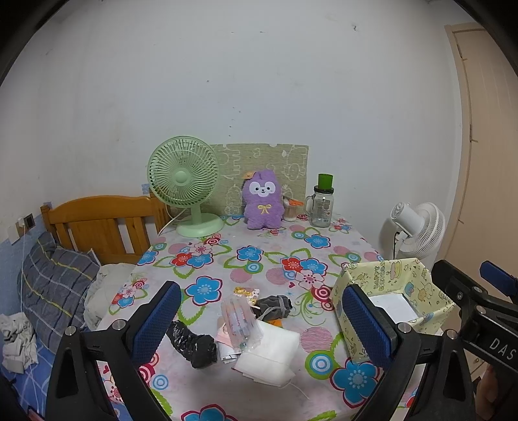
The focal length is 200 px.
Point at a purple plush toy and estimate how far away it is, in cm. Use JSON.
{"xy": [261, 190], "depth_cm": 69.1}
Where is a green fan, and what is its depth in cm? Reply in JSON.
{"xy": [182, 167], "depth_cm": 50.3}
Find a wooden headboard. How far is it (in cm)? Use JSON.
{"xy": [90, 218], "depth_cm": 72.3}
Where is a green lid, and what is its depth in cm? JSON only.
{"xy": [324, 178], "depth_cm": 65.2}
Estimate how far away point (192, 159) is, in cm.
50.3
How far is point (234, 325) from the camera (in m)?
0.272
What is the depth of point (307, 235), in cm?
65.1
